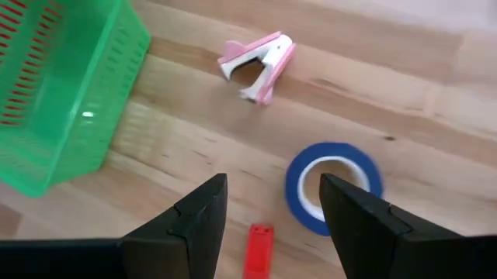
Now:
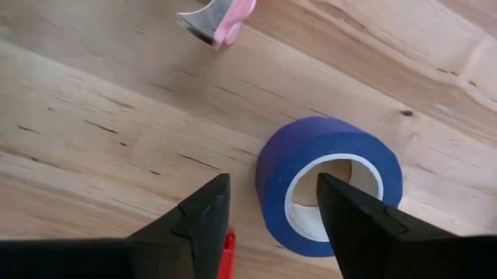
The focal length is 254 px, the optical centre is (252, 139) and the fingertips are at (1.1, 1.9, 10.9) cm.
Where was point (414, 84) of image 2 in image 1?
[389, 118]
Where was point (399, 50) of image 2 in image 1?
[373, 99]
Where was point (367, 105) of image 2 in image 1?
[357, 134]
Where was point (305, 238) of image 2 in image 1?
[316, 217]
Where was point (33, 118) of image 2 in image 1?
[169, 150]
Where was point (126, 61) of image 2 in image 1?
[215, 118]
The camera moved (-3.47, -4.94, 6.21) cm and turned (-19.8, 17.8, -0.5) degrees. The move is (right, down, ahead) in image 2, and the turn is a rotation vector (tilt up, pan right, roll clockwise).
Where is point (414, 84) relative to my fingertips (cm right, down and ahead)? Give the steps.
Same point in image 1: (389, 118)
Lens distortion: small
With the camera's turn undone = (389, 118) rotated by (19.8, -17.8, 0.5) degrees = (306, 31)
Disparity in x = 306 - 414 = -108 px
Pixels from centre = 306 - 252 = 54 px
Depth = (focal length × move right - pixels from centre × move ahead) / disparity = (254 × (-3.47) - 54 × 6.21) / (-108) = (-881.38 - 335.34) / (-108) = -1216.72 / (-108) = 11.3 cm
Right of the camera = (x - centre x) × depth / focal length = (414 - 252) × 11.3 / 254 = 7.2 cm
Down from the camera = (y - centre y) × depth / focal length = (84 - 139) × 11.3 / 254 = -2.4 cm
Offset = (right, down, depth) - fingertips = (7.2, -2.4, 11.3) - (1.1, 1.9, 10.9) = (6.1, -4.3, 0.4) cm
Between the fingers? no
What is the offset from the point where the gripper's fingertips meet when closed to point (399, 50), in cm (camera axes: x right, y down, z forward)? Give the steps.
Same point in image 1: (373, 99)
Lens distortion: small
With the camera's turn undone = (373, 99) rotated by (19.8, -17.8, 0.5) degrees = (295, 9)
Disparity in x = 295 - 399 = -104 px
Pixels from centre = 295 - 252 = 43 px
Depth = (focal length × move right - pixels from centre × move ahead) / disparity = (254 × (-3.47) - 43 × 6.21) / (-104) = (-881.38 - 267.03) / (-104) = -1148.41 / (-104) = 11.0 cm
Right of the camera = (x - centre x) × depth / focal length = (399 - 252) × 11.0 / 254 = 6.4 cm
Down from the camera = (y - centre y) × depth / focal length = (50 - 139) × 11.0 / 254 = -3.9 cm
Offset = (right, down, depth) - fingertips = (6.4, -3.9, 11.0) - (1.1, 1.9, 10.9) = (5.3, -5.8, 0.1) cm
Between the fingers? no
